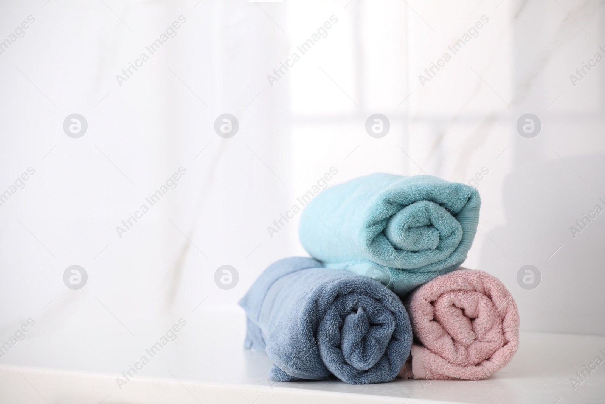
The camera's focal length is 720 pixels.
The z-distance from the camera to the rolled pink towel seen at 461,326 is 0.747 m.
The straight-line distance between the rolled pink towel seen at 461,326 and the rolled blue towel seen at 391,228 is 0.127 m.
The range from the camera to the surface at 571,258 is 1.003 m.
